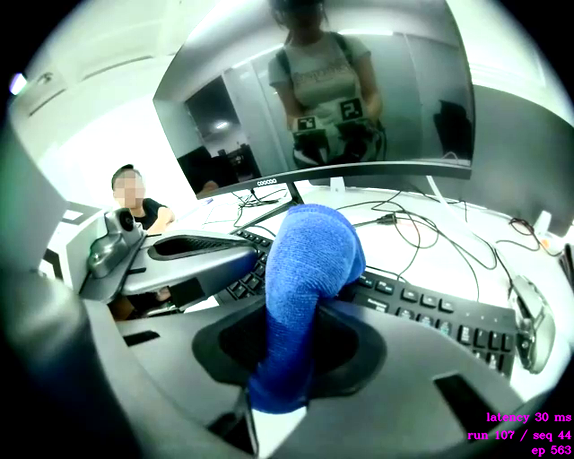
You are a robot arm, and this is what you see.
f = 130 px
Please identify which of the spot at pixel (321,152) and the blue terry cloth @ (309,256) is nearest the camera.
The blue terry cloth @ (309,256)
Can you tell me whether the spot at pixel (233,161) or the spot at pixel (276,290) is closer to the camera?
The spot at pixel (276,290)
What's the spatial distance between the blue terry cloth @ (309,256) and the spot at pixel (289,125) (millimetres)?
Approx. 207 mm
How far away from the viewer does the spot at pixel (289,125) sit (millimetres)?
Approx. 182 mm
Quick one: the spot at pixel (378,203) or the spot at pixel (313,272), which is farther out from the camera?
The spot at pixel (378,203)
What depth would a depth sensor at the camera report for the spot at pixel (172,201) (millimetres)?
Approx. 1651 mm
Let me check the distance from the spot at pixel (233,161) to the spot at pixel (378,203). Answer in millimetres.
Approx. 329 mm
